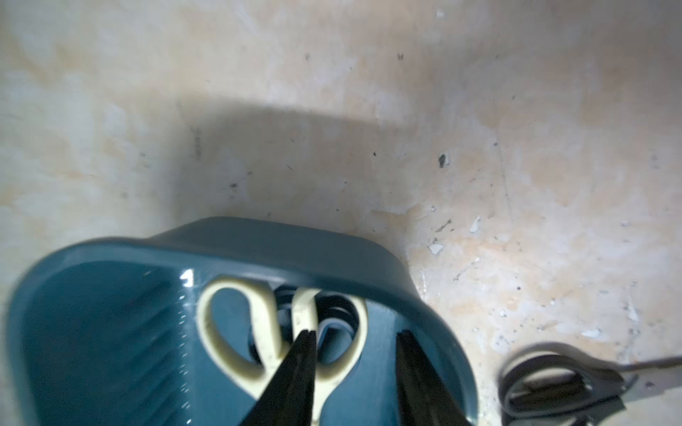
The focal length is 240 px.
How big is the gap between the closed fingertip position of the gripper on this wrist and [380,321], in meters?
0.056

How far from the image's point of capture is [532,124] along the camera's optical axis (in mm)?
118

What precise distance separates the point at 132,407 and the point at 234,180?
125 millimetres

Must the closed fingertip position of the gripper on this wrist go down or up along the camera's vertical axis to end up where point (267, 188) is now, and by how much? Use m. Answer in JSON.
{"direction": "up", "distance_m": 0.061}

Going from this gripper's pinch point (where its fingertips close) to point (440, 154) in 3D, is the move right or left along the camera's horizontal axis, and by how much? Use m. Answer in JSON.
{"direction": "right", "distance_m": 0.048}

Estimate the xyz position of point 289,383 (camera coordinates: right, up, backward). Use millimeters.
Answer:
(-16, -46, -68)

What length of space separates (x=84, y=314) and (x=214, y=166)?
77 millimetres

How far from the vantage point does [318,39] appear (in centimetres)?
11.3

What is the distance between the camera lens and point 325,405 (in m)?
0.162

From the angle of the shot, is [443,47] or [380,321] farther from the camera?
[380,321]

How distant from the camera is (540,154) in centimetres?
12.1

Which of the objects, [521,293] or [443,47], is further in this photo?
[521,293]

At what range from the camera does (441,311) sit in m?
0.144

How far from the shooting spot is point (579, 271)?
13.5cm

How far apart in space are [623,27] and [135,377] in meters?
0.284

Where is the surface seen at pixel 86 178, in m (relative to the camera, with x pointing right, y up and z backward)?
(-0.145, 0.016, -0.133)

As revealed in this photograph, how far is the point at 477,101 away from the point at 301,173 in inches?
3.67

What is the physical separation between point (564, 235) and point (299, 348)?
147 millimetres

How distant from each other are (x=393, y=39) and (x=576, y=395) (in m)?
0.220

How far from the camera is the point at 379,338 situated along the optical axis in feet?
0.486

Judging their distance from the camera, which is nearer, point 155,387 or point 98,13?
point 98,13

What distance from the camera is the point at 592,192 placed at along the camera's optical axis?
0.408ft

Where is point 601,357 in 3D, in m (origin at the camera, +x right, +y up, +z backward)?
(0.159, -0.086, -0.149)

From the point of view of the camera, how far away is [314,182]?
129mm

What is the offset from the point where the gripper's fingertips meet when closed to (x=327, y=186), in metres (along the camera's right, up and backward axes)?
(-0.010, 0.063, -0.034)
